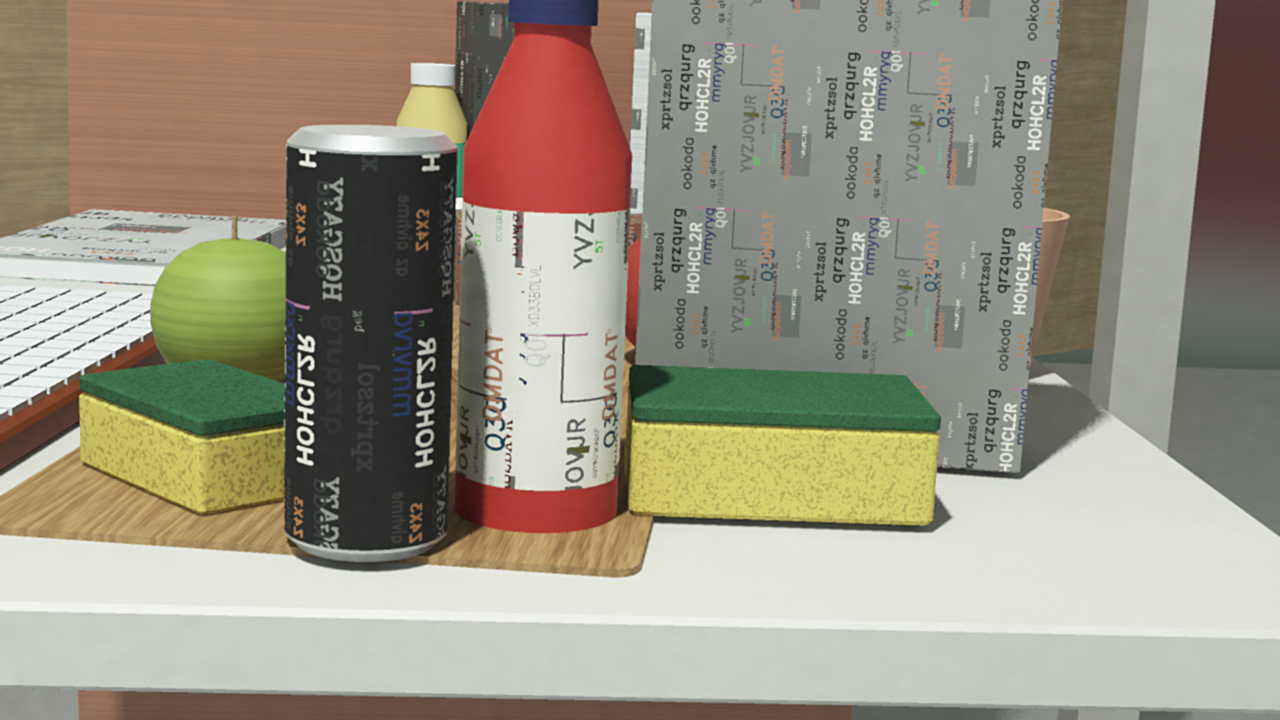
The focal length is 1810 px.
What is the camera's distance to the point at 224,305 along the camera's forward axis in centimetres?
76.4

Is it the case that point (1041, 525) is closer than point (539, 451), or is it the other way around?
point (539, 451)

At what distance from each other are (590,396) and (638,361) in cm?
12.3

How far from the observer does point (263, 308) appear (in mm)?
769

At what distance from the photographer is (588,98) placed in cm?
59.6

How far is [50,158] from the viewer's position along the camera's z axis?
3.668 meters

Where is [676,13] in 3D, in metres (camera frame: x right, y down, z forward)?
(0.014, -0.134, 0.702)

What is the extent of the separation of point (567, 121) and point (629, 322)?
11.38 inches

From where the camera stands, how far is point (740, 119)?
2.320ft

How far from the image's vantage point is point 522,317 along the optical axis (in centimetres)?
59.8

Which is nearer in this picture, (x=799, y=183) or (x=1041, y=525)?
(x=1041, y=525)

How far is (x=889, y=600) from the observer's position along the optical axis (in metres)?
0.569

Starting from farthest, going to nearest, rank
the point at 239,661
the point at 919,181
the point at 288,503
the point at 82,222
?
the point at 82,222
the point at 919,181
the point at 288,503
the point at 239,661

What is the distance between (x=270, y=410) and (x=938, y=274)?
10.36 inches

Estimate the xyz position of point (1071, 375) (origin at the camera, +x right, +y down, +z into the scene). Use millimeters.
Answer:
(1291, 46, 5427)

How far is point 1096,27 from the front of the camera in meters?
5.603

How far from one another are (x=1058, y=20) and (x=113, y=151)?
899mm
